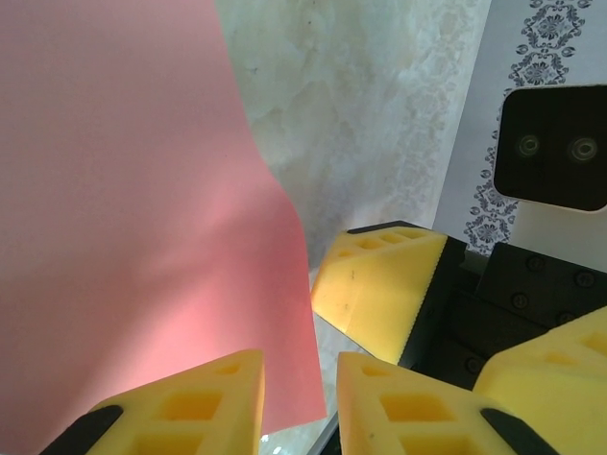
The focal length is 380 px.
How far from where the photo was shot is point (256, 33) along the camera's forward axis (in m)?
0.111

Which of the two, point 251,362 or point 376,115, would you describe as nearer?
point 251,362

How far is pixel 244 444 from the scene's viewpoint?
0.230 feet

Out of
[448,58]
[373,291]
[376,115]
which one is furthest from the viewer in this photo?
[448,58]

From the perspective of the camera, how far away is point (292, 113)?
139 millimetres

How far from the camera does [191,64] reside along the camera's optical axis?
0.305ft

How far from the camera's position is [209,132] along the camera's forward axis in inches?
4.13

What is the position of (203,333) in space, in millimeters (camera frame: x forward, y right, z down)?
(126, -34, 36)

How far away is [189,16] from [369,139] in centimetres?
14.4

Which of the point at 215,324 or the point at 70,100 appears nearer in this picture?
the point at 70,100

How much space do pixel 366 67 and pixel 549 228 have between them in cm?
11.1

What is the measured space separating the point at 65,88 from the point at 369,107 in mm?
161

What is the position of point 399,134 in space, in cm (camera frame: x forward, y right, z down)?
(26.8, 6.7, -6.5)

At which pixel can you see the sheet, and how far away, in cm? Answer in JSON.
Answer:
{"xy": [133, 218], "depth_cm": 9.0}

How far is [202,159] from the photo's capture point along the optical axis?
0.106m

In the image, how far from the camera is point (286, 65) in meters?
0.128

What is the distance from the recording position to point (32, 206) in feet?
0.228

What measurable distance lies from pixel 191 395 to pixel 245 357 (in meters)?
0.016
